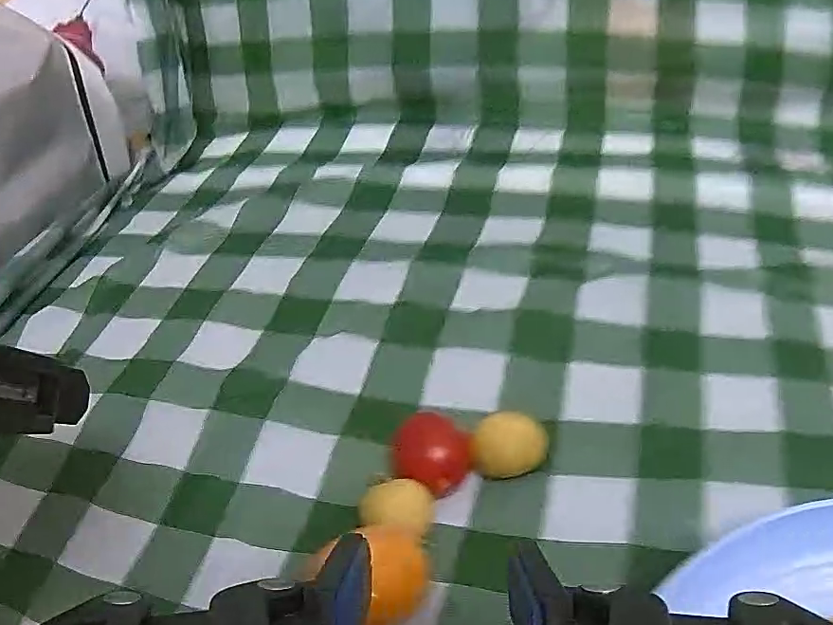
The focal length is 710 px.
**Question:** Does the yellow fruit at 506,439 measure over 2cm across? Answer in JSON.
**Answer:** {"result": true}

**Question:** Would the robot find the red tomato at 433,452 narrow enough for its fingers, which open to 5cm? Answer in JSON.
**Answer:** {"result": true}

**Question:** When the yellow fruit at 506,439 is moved to the orange at 401,567, is the motion up or down in the image? Answer in JSON.
**Answer:** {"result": "down"}

**Question:** If the red tomato at 433,452 were slid to the orange at 401,567, which way would it move in the image, down or up? Answer in JSON.
**Answer:** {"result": "down"}

